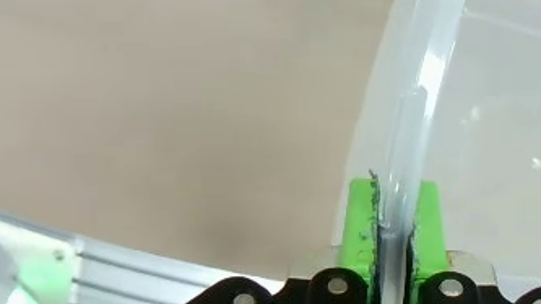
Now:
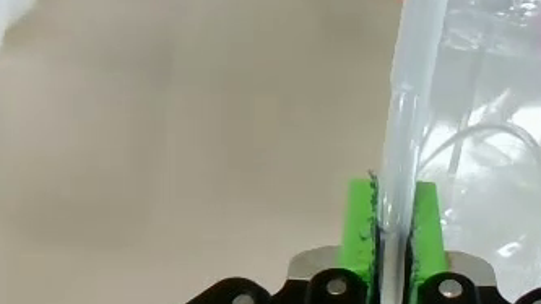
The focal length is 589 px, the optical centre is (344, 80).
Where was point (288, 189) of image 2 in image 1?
out of view
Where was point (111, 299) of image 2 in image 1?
[89, 96]
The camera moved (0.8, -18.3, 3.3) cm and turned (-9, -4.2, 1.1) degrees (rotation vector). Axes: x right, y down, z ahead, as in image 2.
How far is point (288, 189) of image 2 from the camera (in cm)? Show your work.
Match in image 1: out of view, so can't triangulate
Depth by eye ≈ 33.9 cm
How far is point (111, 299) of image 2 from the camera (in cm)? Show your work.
Match in image 1: (89, 96)
Lens distortion: too large to triangulate
Depth by eye ≈ 33.7 cm
